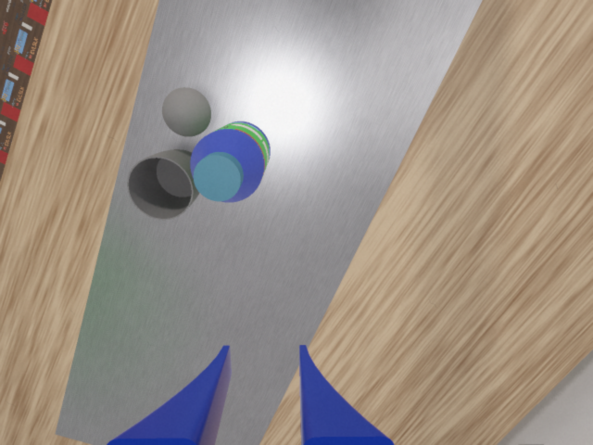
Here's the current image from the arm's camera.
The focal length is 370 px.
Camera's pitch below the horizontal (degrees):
70
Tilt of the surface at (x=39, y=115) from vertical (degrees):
90
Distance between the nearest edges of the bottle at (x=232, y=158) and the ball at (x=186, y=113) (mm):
8
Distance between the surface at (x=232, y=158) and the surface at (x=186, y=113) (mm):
86
